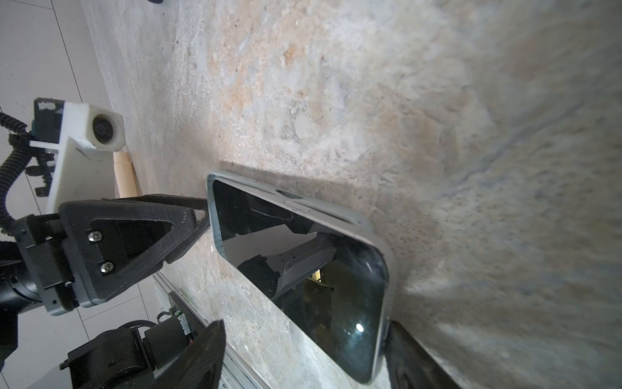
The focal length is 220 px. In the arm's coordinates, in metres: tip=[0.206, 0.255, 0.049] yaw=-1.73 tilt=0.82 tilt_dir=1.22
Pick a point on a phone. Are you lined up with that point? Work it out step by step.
Phone: pixel (303, 269)
Going straight down, the gripper lands at: (331, 306)
Gap right in the image ≈ -0.019 m
Gap up in the image ≈ 0.011 m
Image right, in the arm's axes = (cos(yaw), sin(yaw)) = (cos(-1.73), sin(-1.73)) = (-0.159, -0.987)
Image up, in the arm's axes = (-sin(yaw), cos(yaw)) = (0.987, -0.159)
Move = gap right × image right + gap up × image up = -0.019 × (-0.159, -0.987) + 0.011 × (0.987, -0.159) = (0.014, 0.017) m
Goal = tip + move = (0.206, 0.255) + (0.014, 0.017) = (0.220, 0.272) m
Distance to move = √(0.014² + 0.017²) = 0.022 m
Lined up (within 0.02 m)? 0.022 ≥ 0.02, so no
